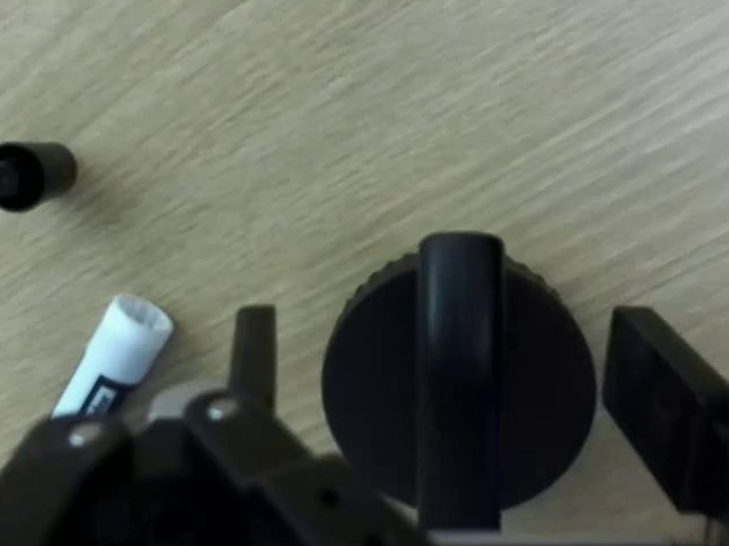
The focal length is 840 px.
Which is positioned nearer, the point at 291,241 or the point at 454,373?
the point at 454,373

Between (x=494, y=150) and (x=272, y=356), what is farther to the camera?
(x=494, y=150)

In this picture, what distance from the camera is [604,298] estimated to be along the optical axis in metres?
0.233

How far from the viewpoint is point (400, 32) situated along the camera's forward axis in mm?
222

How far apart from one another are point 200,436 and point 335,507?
29 millimetres

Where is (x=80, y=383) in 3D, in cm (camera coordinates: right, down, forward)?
(-7.9, 3.1, 23.0)

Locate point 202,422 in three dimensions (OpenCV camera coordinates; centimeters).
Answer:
(-2.3, 2.1, 11.7)

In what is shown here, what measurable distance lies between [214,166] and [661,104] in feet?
0.389

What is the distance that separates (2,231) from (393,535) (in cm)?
19.1

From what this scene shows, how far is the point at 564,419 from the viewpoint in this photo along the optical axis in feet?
0.658

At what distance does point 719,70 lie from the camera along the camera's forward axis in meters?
0.219

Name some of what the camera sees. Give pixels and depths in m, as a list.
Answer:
- small cap (28, 176): 0.211 m
- lid (459, 383): 0.178 m
- wooden worktop (257, 37): 0.225 m

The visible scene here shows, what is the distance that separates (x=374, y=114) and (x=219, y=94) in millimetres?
43

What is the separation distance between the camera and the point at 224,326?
0.243 meters

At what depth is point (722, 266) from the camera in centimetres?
22.9

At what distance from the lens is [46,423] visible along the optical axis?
0.112m

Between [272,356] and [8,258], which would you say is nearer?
[272,356]

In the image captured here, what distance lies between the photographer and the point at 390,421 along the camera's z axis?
203 millimetres
